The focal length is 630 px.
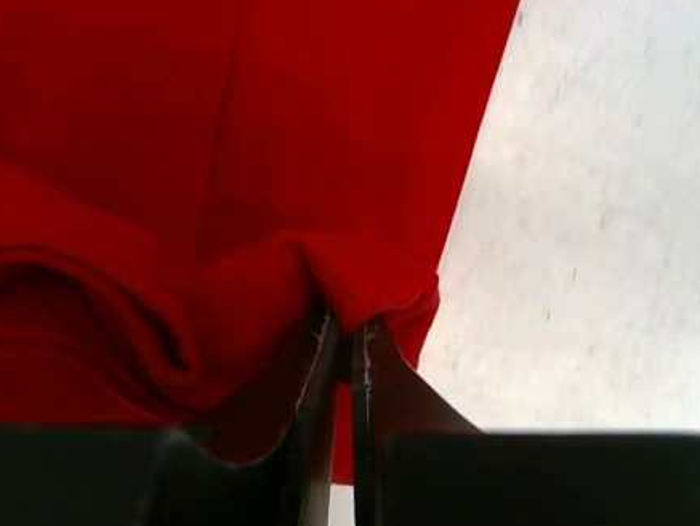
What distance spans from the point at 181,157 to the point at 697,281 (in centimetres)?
19.0

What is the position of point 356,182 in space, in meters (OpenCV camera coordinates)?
(0.002, -0.023, 0.176)

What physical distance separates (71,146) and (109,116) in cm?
1.2

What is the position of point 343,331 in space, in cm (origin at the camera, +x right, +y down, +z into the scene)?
(-0.1, 1.4, 13.4)

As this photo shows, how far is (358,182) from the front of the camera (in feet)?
0.577

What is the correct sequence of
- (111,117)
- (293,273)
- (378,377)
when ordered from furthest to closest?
1. (111,117)
2. (293,273)
3. (378,377)

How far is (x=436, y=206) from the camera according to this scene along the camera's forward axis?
185 millimetres

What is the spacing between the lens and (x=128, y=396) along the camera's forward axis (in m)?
0.163

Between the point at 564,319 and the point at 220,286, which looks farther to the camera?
the point at 564,319

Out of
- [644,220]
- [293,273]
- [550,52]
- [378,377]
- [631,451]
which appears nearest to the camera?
[631,451]

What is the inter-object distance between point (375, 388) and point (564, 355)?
0.505 ft

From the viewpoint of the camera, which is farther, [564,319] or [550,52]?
[564,319]

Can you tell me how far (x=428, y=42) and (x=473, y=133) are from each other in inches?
1.28

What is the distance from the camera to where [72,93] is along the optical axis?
0.157m

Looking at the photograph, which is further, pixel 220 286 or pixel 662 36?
pixel 662 36

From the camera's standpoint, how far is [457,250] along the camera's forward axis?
21.1 cm

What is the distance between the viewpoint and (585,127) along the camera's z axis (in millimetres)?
208

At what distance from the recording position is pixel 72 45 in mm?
155

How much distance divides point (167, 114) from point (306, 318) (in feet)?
0.219

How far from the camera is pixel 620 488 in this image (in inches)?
1.27

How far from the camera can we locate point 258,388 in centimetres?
9.7

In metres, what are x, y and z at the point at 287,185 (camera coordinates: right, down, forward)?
(-0.017, -0.021, 0.171)

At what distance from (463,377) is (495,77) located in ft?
0.339
